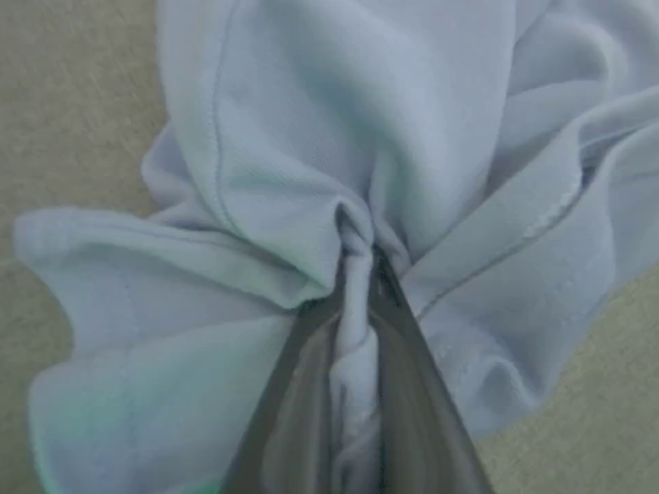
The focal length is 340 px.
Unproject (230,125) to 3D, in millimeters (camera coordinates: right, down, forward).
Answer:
(-26, -32, 89)

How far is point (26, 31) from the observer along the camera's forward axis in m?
0.121

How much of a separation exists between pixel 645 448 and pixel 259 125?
18.9 centimetres

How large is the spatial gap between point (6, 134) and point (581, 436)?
0.767 feet

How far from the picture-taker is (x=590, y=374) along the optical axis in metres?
0.127

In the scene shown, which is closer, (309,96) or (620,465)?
(309,96)

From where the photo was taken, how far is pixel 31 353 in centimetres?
10.1

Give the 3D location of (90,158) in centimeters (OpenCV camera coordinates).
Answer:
(-8.1, -3.0, 11.4)

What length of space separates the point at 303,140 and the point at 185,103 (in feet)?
0.103

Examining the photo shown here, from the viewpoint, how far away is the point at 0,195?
0.355ft

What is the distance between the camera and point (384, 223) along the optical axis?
0.097m

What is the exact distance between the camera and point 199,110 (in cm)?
8.5

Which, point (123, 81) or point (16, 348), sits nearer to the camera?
point (16, 348)

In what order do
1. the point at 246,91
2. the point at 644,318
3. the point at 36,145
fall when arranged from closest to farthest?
the point at 246,91 → the point at 36,145 → the point at 644,318

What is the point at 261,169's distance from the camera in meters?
0.091

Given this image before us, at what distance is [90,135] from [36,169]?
20 millimetres

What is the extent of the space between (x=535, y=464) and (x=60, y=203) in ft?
0.615

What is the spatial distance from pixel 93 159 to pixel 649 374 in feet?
0.754

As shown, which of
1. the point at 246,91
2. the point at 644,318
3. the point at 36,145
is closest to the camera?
the point at 246,91

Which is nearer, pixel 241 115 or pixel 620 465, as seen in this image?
pixel 241 115

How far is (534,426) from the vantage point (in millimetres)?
119

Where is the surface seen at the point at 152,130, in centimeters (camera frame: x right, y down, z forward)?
(-6.3, -4.1, 11.9)

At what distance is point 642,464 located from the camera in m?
0.124
